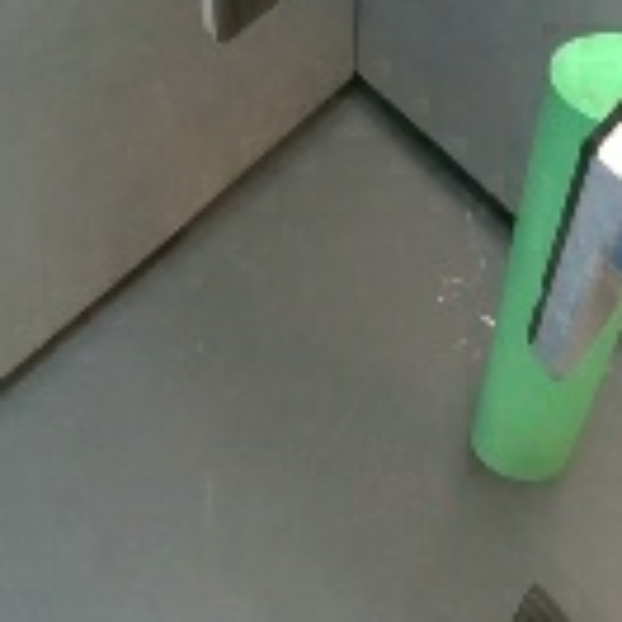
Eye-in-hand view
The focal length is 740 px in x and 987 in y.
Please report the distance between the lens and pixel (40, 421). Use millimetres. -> 326 millimetres
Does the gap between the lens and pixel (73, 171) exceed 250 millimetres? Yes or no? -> Yes
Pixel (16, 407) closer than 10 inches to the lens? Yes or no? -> No
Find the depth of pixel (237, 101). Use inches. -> 14.8 inches
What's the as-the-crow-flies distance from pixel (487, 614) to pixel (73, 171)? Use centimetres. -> 22.8 centimetres
